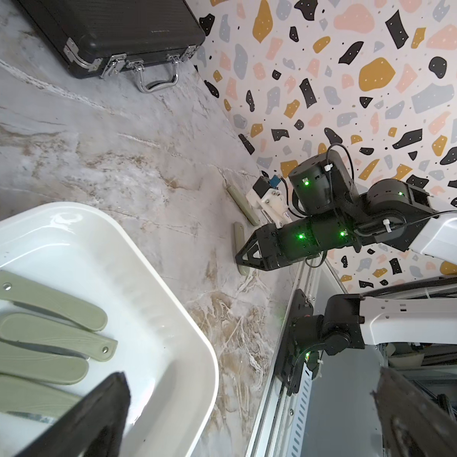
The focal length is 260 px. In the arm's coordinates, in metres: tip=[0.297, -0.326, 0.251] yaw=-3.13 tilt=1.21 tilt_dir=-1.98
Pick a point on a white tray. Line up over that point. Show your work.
White tray: pixel (136, 253)
Going straight down, the gripper lands at: (63, 397)
Error right in the image ≈ 0.009 m
Error up in the image ≈ 0.116 m
Image right, in the arm's axes = (cos(yaw), sin(yaw)) = (cos(-3.13), sin(-3.13)) = (-1.000, -0.012)
Image up, in the arm's axes = (-sin(yaw), cos(yaw)) = (0.012, -1.000)
Move = error right × image right + error up × image up = 0.009 × (-1.000, -0.012) + 0.116 × (0.012, -1.000) = (-0.008, -0.116) m
New position = tip + move = (0.297, -0.326) + (-0.008, -0.116) = (0.289, -0.442) m
Distance to move = √((-0.008)² + (-0.116)²) = 0.116 m
Already lined up (within 0.02 m)? 0.116 ≥ 0.02, so no
